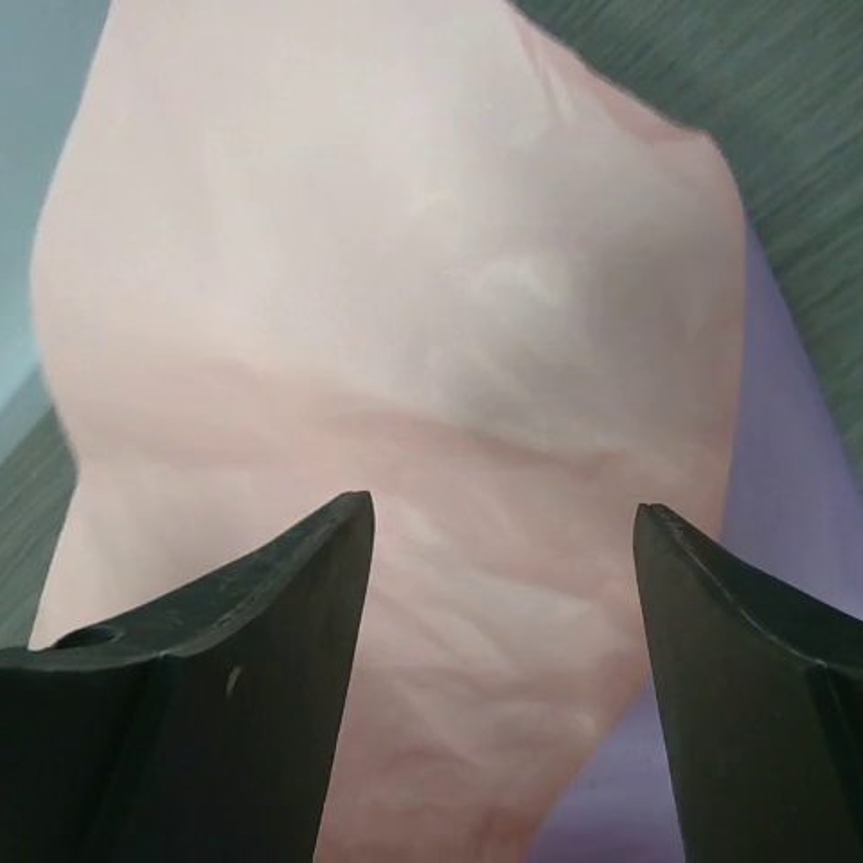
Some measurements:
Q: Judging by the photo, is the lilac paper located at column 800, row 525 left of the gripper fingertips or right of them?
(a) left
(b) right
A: b
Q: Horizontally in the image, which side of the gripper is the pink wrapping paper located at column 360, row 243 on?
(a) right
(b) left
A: b
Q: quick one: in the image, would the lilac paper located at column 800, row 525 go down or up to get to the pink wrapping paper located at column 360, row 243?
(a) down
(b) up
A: b
